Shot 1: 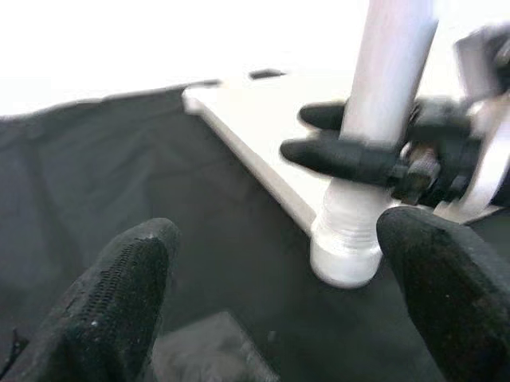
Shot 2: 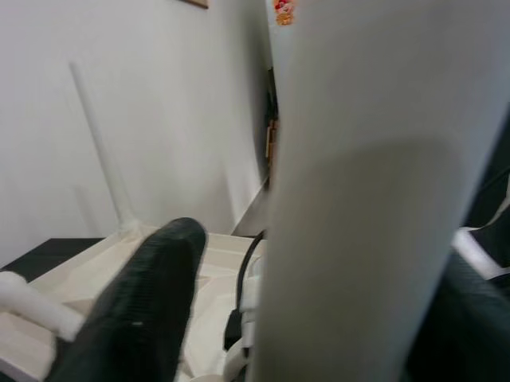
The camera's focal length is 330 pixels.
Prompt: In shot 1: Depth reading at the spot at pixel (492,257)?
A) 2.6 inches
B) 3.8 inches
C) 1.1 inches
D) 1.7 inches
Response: A)

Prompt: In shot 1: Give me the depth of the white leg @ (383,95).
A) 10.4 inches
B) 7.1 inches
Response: B)

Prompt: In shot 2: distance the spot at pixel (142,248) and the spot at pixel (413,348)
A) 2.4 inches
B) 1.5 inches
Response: A)

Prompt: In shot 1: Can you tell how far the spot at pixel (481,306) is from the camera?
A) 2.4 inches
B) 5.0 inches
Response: A)

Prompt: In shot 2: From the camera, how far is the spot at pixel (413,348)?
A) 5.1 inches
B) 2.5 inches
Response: B)

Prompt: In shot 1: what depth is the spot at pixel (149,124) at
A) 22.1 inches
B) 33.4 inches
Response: A)

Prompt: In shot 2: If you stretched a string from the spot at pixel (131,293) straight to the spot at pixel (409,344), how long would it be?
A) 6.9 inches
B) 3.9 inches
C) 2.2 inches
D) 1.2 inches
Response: C)

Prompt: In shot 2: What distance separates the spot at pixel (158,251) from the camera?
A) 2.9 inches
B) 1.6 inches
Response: A)

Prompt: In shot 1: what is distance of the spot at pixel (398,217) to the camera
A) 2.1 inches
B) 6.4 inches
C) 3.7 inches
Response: C)

